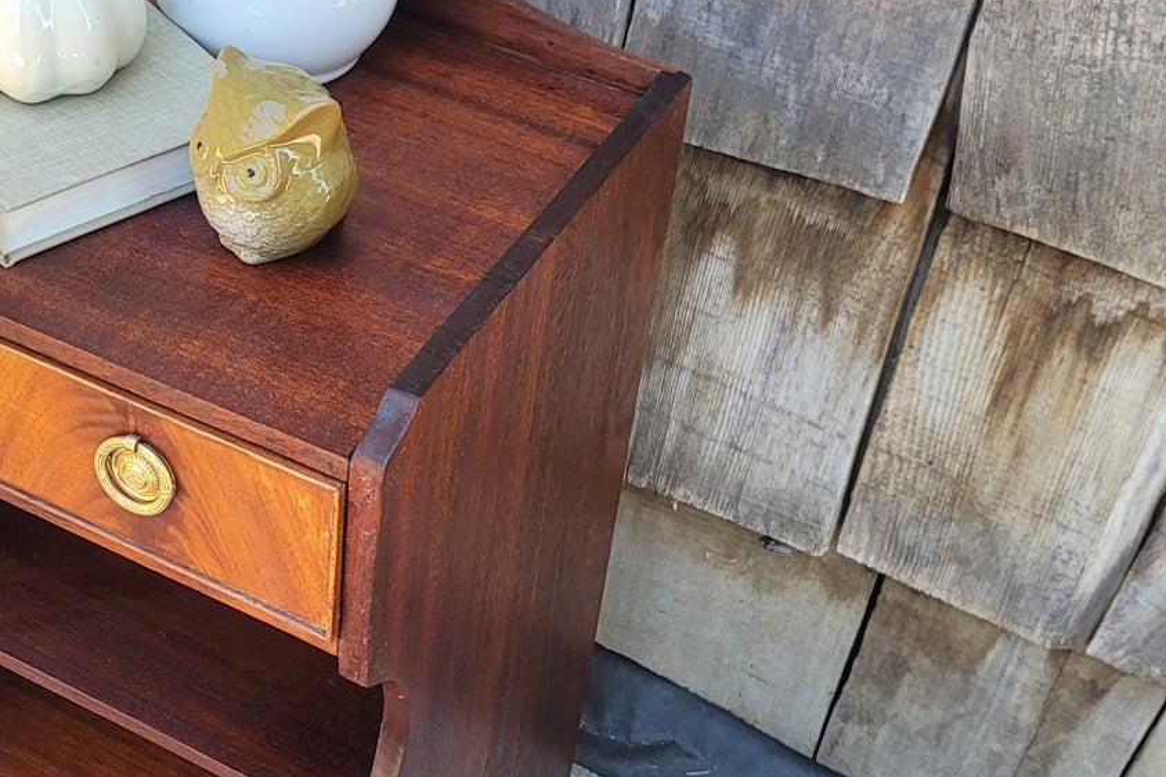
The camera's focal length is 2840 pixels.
How far from the spot at pixel x=635, y=667 is the mahogany side table near x=234, y=632?
A: 27 cm B: 52 cm C: 98 cm
B
The spot at pixel x=973, y=433 is less than 85 cm from camera, true?
A: Yes B: No
B
Is the hardcover book less than 62 cm from the camera?
A: No B: Yes
A
Say whether the mahogany side table is located less than 80 cm from the camera that shot this.
A: No B: Yes
A
From the camera, how far is the yellow ceramic owl figurine?
A: 287 cm B: 70 cm C: 142 cm
C
Estimate the distance between the camera and the spot at pixel x=1094, y=333.
A: 337 cm B: 1266 cm C: 174 cm D: 653 cm
C
Check which of the spot at pixel x=635, y=667 and the spot at pixel x=130, y=437 is farther from the camera.
A: the spot at pixel x=130, y=437 B: the spot at pixel x=635, y=667
B
Based on this photo, what's the distance between the spot at pixel x=1094, y=333 and the yellow ceramic owl figurine near x=270, y=158?
A: 31 cm B: 8 cm C: 60 cm D: 16 cm
C
